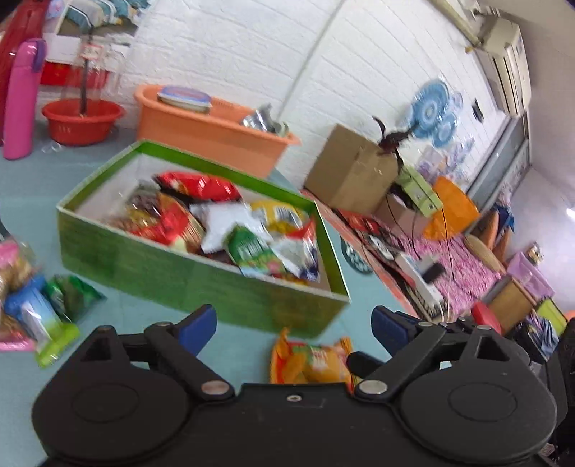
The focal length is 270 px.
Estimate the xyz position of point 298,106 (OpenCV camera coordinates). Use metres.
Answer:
(0.011, -0.407, 0.702)

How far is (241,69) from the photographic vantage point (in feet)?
1.79

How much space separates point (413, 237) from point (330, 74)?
708 mm

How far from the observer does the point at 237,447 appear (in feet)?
0.14

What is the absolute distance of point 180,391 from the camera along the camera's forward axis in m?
0.06

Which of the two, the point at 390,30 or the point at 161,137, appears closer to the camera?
the point at 161,137

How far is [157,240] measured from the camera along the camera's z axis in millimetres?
220

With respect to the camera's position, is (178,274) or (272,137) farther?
(272,137)

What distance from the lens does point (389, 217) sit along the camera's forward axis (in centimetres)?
95.3

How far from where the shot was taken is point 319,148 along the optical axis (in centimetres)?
85.2

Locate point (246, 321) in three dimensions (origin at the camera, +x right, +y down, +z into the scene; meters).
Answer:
(-0.046, 0.071, 0.243)

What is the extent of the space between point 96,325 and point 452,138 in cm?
161.8

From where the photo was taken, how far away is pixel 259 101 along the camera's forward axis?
63.8cm

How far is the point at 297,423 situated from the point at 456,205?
4.432 ft

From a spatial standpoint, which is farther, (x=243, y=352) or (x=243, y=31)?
(x=243, y=31)

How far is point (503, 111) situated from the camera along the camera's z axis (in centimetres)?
121.5

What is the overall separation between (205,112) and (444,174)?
1.47 metres

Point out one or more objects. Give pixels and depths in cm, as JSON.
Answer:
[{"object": "box", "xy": [230, 230], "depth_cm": 23.4}]
